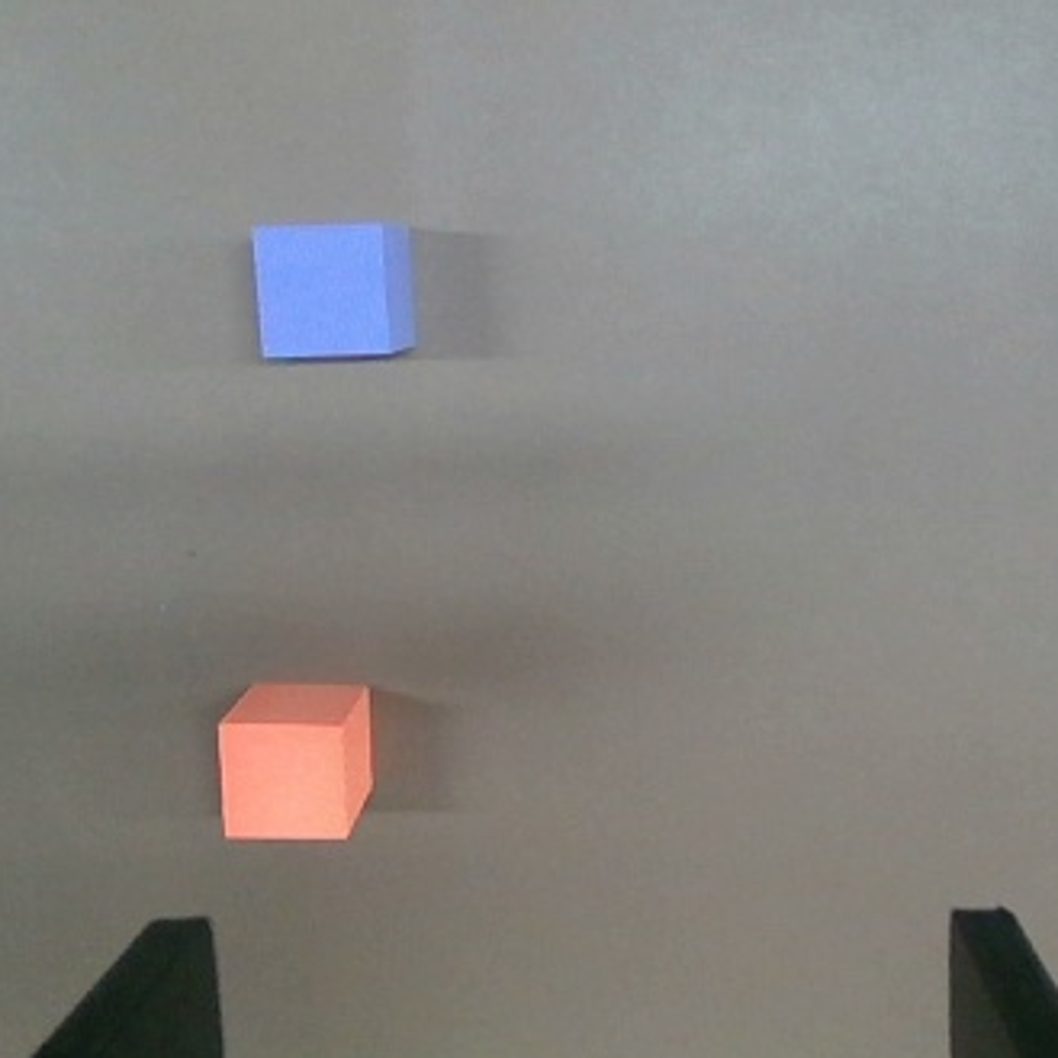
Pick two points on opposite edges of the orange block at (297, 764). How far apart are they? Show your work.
True size ≈ 7.9 cm
Edges: (297, 686), (297, 840)
Size in pixels = 840 - 686 = 154 px
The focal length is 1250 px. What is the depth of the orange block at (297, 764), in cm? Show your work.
Depth = focal length × true size / size in pixels = 1250 × 7.9 / 154 = 64.1 cm
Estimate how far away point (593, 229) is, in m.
0.623
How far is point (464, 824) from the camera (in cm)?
68.5
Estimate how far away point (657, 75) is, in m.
0.608
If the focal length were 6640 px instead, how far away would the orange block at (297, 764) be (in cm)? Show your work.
Depth = focal length × true size / size in pixels = 6640 × 7.9 / 154 = 340.6 cm
